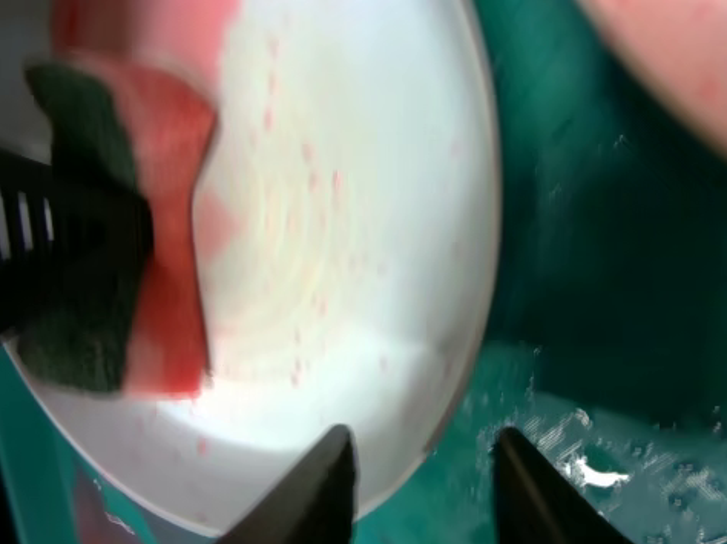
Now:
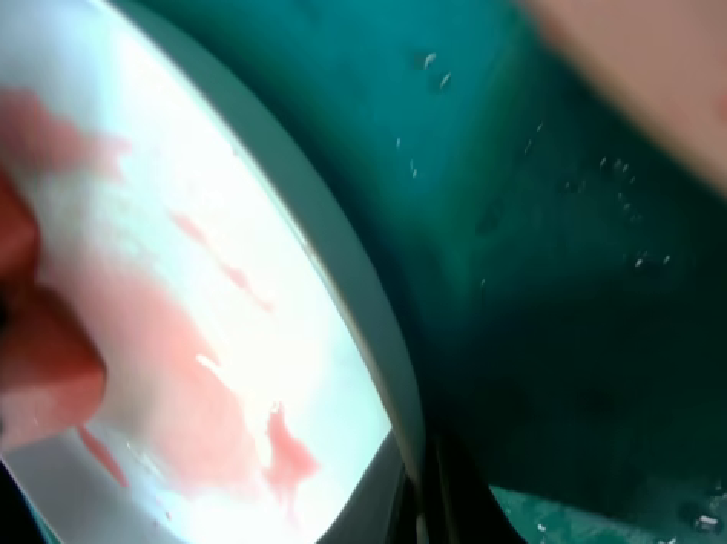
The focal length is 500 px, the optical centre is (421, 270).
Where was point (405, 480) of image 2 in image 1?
on the gripper
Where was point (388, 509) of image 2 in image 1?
on the gripper
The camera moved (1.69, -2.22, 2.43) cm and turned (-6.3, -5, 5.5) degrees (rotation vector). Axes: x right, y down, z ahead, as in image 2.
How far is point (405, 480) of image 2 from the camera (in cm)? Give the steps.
In image 1: it moves with the camera, so can't triangulate
Estimated depth ≈ 7.1 cm
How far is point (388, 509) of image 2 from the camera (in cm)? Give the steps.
In image 1: it moves with the camera, so can't triangulate
Estimated depth ≈ 6.3 cm
